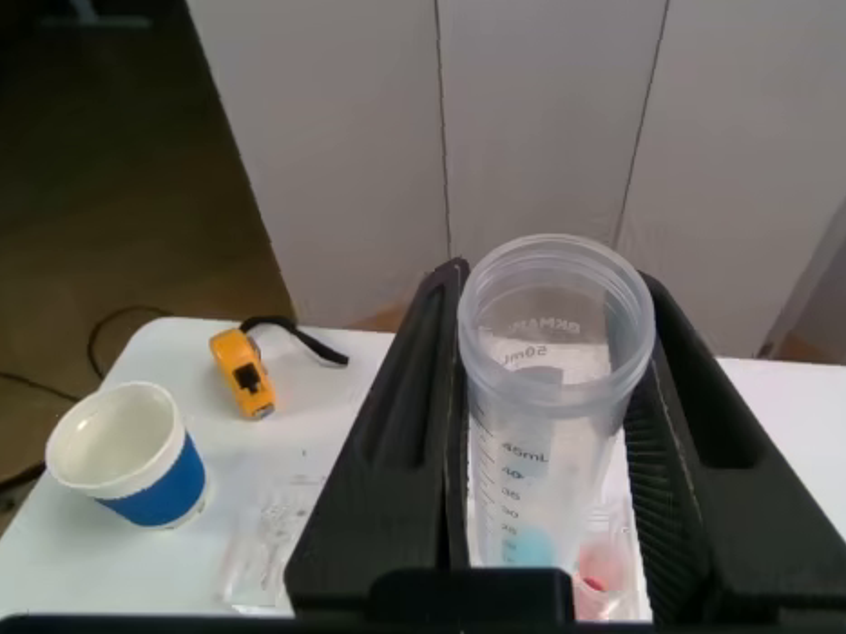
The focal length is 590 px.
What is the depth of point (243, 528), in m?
0.418
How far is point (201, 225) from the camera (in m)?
1.808
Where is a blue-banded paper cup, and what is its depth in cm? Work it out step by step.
Position in the image: (120, 446)
Edges: (92, 394), (152, 526)
Size in pixels = sqrt((152 - 92)^2 + (526 - 394)^2) = 145 px
Physical size ≈ 9.9 cm
Distance from the camera = focal length * physical size / size in pixels = 590 * 9.9 / 145 = 40.3 cm
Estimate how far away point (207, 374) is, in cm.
50.9
